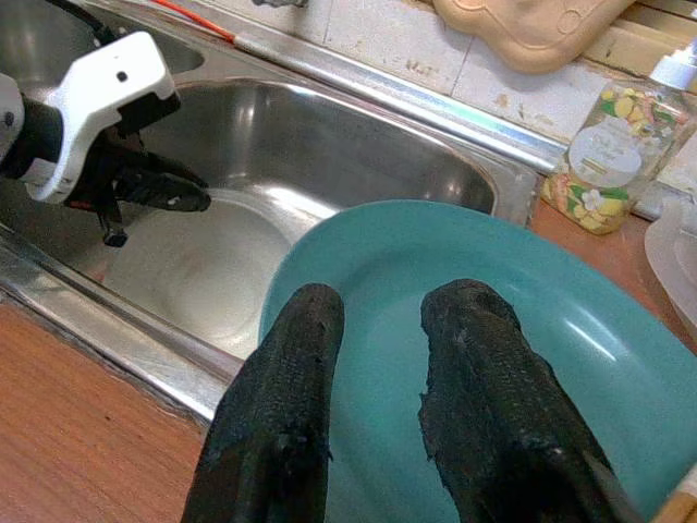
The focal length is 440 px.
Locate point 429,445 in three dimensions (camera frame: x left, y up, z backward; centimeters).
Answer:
(-1.6, -3.8, -8.7)

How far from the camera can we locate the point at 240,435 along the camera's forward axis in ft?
0.197

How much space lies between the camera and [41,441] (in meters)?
0.152

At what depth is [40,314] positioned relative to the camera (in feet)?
0.609

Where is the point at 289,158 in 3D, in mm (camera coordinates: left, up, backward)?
(75, 123, -559)

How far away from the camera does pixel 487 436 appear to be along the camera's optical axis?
0.064 meters

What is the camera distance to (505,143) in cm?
50.6

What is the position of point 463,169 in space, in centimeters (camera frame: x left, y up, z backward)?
(-12.3, 9.1, -46.5)

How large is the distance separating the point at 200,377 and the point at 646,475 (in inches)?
7.89

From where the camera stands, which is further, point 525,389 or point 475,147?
point 475,147

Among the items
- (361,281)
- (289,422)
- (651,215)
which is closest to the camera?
(289,422)

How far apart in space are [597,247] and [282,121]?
1.223 feet

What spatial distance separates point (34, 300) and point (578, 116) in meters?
0.532

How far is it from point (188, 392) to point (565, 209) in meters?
0.384

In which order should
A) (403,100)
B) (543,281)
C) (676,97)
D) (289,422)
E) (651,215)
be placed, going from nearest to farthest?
(289,422) → (543,281) → (676,97) → (651,215) → (403,100)

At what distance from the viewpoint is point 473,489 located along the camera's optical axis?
6.7 cm

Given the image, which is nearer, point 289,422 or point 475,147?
point 289,422

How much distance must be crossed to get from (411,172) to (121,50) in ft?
1.060

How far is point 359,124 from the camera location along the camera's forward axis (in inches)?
20.26

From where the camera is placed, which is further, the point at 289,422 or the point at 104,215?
the point at 104,215

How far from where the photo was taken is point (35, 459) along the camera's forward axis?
0.484ft

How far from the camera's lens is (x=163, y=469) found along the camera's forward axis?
156 mm

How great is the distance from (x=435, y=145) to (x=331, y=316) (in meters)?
0.429
